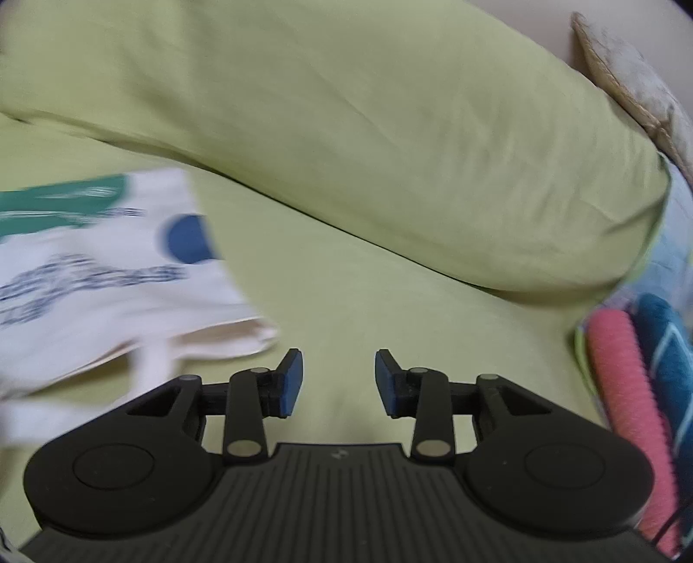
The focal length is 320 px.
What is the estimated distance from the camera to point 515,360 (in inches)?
14.74

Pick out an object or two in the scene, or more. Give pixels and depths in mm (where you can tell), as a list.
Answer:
- bag (100, 277)
- pink roll (628, 390)
- sofa backrest cushion (390, 143): 382 mm

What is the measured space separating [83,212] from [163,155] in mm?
221

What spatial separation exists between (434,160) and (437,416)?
374 mm

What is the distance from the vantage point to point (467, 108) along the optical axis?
13.57 inches

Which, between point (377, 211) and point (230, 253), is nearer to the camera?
point (230, 253)

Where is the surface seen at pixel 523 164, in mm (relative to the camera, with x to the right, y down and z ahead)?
(243, -150, 357)

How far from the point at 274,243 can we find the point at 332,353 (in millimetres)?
156

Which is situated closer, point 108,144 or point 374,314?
point 374,314

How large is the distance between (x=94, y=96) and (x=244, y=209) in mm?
447

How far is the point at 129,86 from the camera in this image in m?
0.404

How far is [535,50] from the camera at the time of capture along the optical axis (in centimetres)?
29.4

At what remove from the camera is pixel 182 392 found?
0.077 metres

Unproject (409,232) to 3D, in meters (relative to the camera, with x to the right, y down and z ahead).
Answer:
(0.097, -0.063, 0.430)

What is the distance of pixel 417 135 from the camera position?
0.372 metres

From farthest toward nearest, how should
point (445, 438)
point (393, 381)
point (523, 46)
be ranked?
point (523, 46)
point (393, 381)
point (445, 438)

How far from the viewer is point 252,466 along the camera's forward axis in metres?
0.052

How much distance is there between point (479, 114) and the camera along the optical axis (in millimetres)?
345
